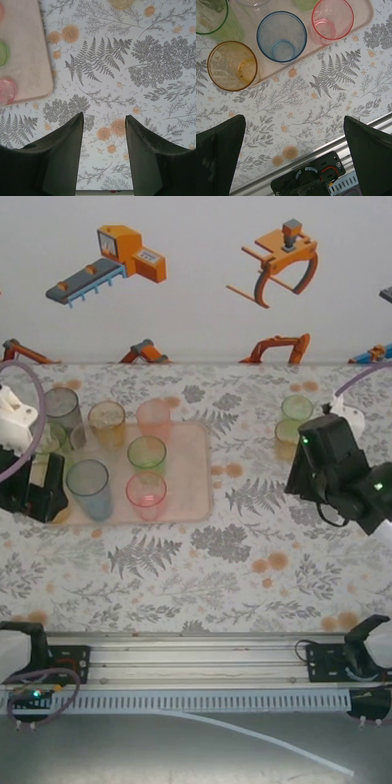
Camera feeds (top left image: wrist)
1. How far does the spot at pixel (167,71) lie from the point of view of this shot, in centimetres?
32.2 centimetres
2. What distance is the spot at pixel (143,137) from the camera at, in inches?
3.5 inches
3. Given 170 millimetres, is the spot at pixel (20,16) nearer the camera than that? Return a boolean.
False
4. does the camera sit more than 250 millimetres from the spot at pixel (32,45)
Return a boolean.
True
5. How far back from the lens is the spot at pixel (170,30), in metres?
0.313 metres
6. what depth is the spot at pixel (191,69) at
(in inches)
12.2 inches
